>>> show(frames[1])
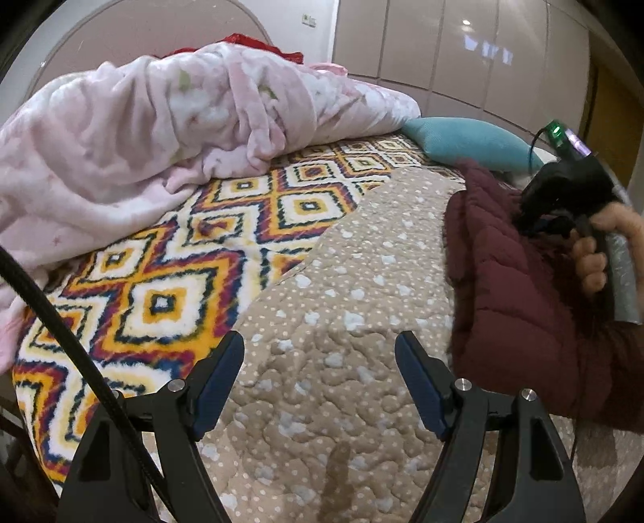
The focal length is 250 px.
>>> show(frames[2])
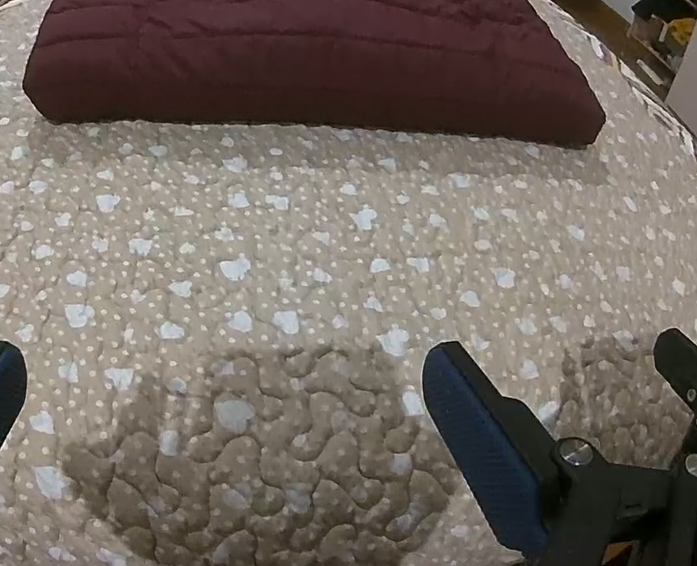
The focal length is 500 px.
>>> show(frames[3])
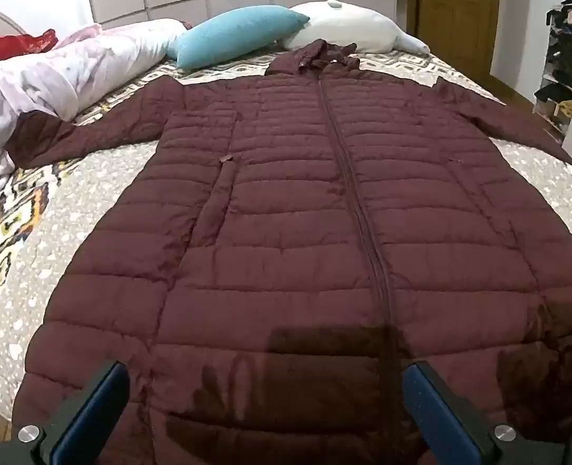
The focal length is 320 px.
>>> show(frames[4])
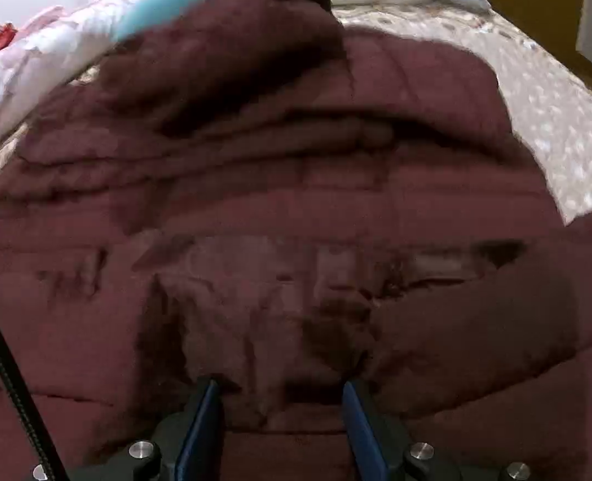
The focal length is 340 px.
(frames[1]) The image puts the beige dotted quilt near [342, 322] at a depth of 19 cm.
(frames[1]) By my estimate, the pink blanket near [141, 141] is 24 cm from the camera.
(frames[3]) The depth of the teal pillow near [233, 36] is 82 cm.
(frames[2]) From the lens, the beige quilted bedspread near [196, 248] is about 29 cm away.
